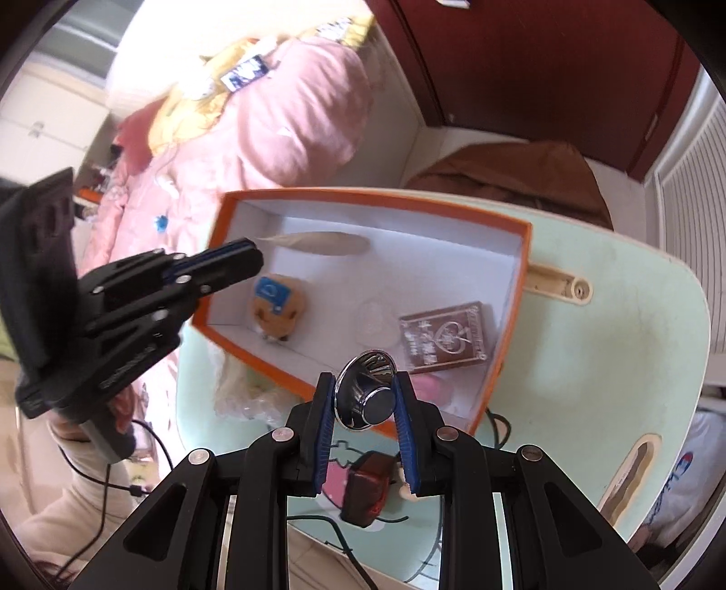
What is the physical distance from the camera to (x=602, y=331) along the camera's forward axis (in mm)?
143

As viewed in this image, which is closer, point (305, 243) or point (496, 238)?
point (496, 238)

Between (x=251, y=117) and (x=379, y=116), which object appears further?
(x=379, y=116)

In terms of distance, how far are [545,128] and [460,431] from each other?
2.990ft

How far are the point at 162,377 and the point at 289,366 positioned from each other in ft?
1.705

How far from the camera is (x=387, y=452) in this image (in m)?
0.201

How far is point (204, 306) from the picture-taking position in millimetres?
227

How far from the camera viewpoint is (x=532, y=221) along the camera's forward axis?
172 millimetres

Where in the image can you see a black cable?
(496, 427)

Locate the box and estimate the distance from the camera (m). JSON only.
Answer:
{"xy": [333, 283], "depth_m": 0.233}

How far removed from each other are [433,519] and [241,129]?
2.353 feet

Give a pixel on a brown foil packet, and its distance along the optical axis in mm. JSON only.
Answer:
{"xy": [442, 336], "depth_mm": 173}

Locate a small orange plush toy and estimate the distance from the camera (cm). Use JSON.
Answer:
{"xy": [274, 307], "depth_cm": 22.1}

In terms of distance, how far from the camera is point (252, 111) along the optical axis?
482 millimetres

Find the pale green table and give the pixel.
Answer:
(604, 317)

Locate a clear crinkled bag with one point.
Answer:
[244,390]

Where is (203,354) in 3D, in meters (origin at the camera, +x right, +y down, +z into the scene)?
(-0.202, 0.058, 0.310)

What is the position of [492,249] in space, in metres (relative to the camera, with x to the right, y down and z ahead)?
(0.090, -0.041, 0.177)

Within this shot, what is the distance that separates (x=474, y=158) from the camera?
551 mm

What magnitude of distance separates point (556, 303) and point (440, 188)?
1.595 ft

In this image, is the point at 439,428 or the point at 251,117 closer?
the point at 439,428

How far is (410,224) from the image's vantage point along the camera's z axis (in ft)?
0.603

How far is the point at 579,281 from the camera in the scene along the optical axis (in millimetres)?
154
